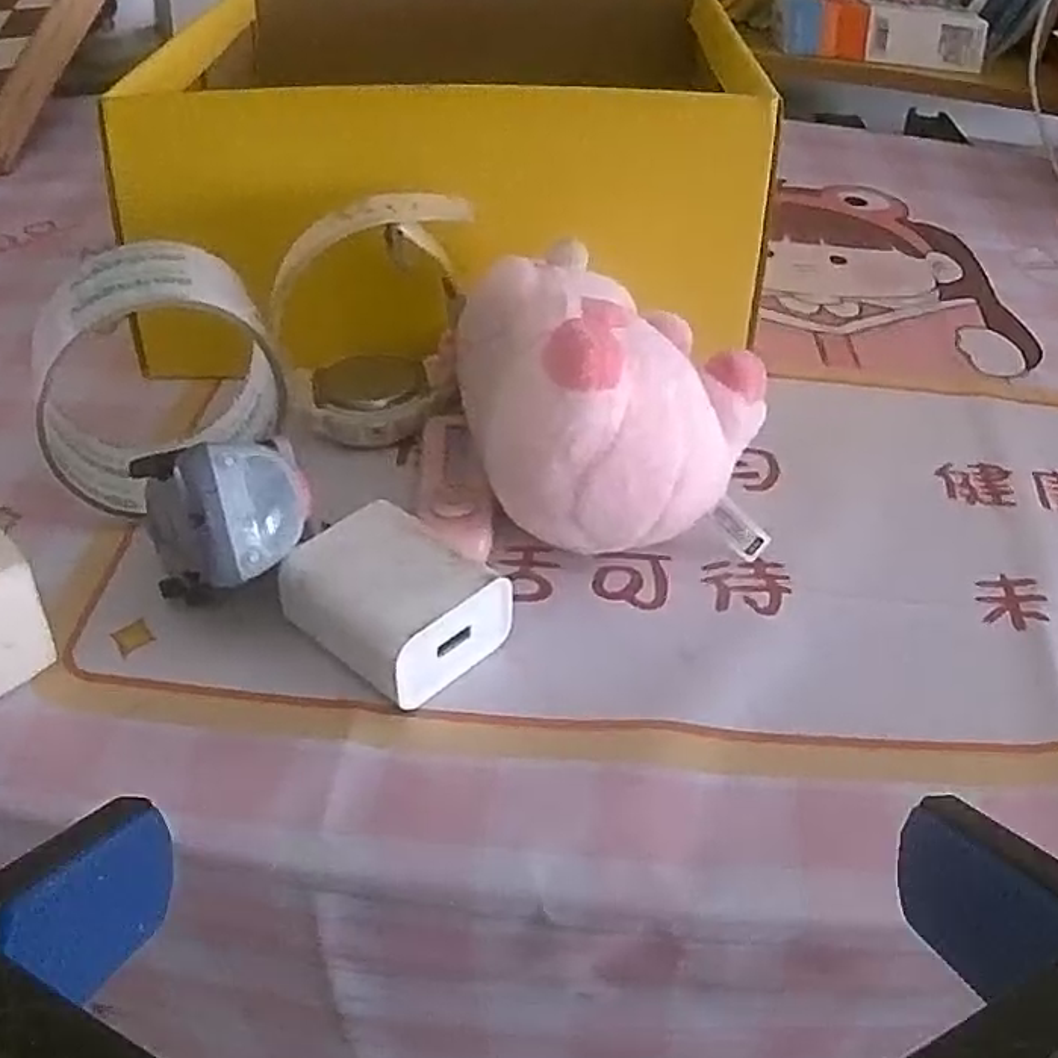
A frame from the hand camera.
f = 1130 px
### Which way, right or left, is the wrong direction to pan the camera to centre the coiled tape measure?
right

### If I stand where the camera is, which way do I move my hand to go from the white USB charger cube at (395, 625) to the pink plush toy, left or right?
right

### If someone blew on the coiled tape measure from the side facing away from the middle of the photo, which way would it drift in the image, right or left?
right

### If the picture were reflected across its vertical centre line, is the pink plush toy then to the left or right of the white USB charger cube at (395, 625)?
left

